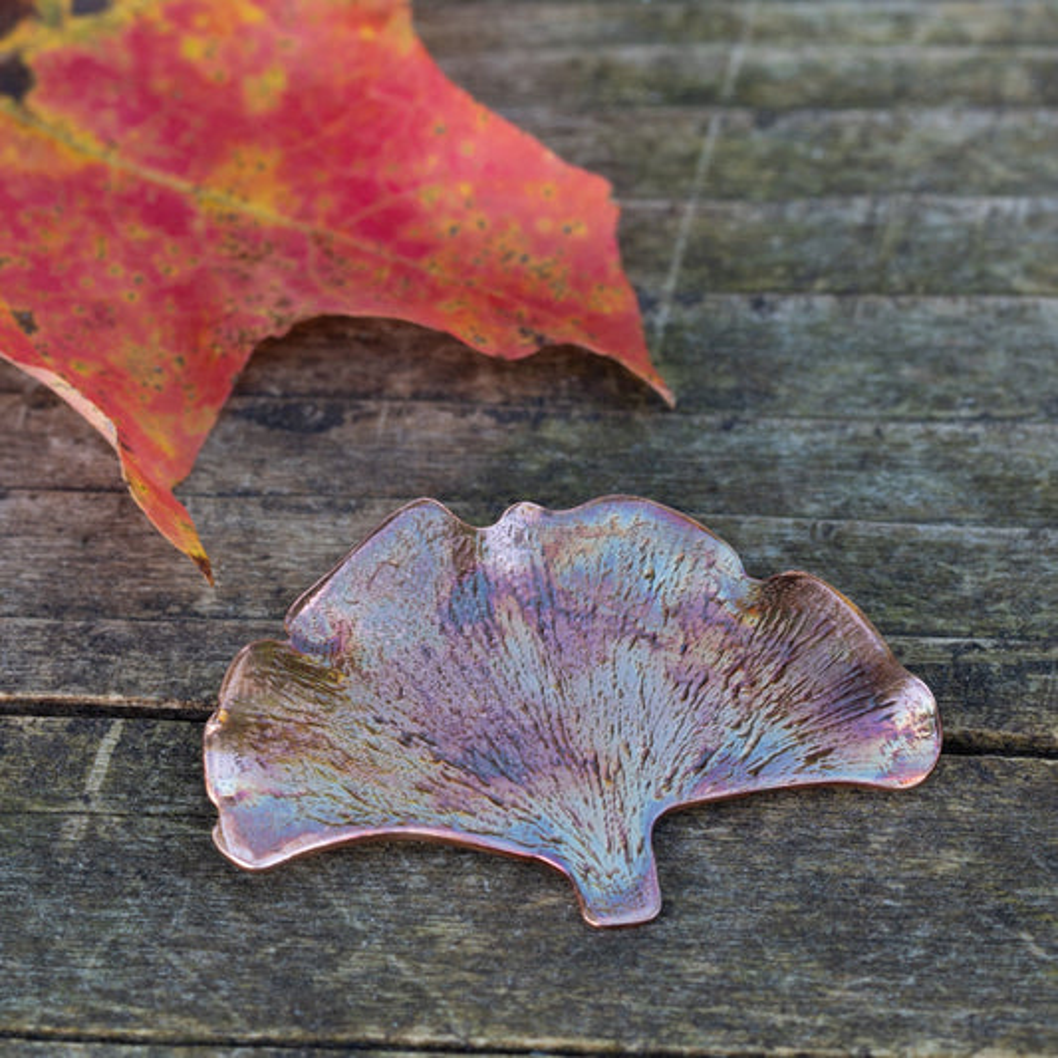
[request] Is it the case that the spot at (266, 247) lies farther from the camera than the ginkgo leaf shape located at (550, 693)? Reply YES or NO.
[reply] YES
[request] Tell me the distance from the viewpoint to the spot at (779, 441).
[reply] about 7.0 in
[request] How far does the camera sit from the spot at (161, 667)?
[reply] about 6.4 in
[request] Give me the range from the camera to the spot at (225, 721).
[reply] about 5.9 in
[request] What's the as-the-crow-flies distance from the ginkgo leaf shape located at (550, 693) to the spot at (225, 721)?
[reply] about 1.1 in
